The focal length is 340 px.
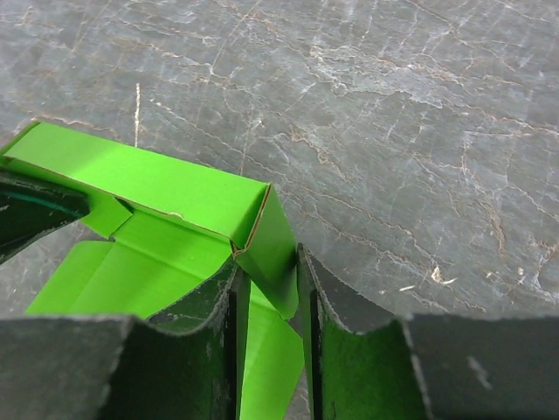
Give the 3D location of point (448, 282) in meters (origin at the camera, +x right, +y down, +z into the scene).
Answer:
(0.091, 0.038, 0.181)

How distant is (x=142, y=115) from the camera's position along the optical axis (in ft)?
0.81

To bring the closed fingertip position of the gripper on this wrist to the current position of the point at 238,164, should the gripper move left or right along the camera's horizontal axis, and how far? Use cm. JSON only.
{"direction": "left", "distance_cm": 2.4}

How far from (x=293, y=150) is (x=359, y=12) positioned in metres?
0.12

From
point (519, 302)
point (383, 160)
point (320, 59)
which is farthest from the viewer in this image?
point (320, 59)

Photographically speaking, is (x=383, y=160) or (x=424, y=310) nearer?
(x=424, y=310)

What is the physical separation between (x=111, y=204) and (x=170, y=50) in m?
0.14

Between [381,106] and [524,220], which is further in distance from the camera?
[381,106]

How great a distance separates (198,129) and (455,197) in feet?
0.55

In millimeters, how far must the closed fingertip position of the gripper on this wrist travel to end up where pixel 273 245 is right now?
21

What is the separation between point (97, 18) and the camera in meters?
0.28

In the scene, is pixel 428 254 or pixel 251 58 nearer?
pixel 428 254

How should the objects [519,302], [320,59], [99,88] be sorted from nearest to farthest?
[519,302]
[320,59]
[99,88]

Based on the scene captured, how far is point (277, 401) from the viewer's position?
0.17 metres

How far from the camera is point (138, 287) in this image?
0.20 metres

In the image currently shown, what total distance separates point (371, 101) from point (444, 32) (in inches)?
2.81

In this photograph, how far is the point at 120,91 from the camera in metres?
0.26

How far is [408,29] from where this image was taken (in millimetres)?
233

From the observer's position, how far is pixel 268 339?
17.7cm

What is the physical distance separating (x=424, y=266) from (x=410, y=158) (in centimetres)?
6.5

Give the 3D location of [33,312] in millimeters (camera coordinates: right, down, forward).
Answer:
(-143, 60, 198)

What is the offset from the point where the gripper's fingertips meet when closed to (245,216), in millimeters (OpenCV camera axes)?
(-8, -16, -39)

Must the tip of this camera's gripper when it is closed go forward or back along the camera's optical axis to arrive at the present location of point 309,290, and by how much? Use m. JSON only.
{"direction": "back", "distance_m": 0.052}

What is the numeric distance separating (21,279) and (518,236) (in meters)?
0.30

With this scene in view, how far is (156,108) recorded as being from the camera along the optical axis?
0.24 meters

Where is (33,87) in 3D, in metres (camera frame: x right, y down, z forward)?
(-0.196, -0.098, 0.271)

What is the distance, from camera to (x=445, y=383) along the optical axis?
0.099 feet
